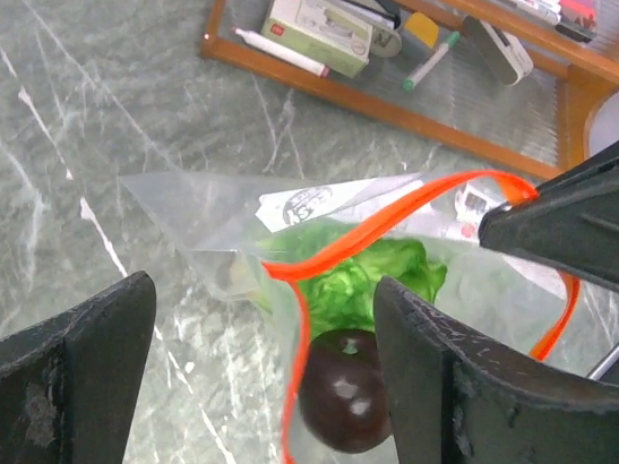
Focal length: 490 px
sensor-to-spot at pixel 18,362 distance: 76 millimeters
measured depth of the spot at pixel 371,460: 460 millimeters
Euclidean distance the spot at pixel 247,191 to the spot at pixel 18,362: 410 millimeters
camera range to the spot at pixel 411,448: 105 millimeters
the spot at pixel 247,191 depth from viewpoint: 482 millimeters
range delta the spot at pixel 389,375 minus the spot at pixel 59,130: -301 millimeters
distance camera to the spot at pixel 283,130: 515 millimeters
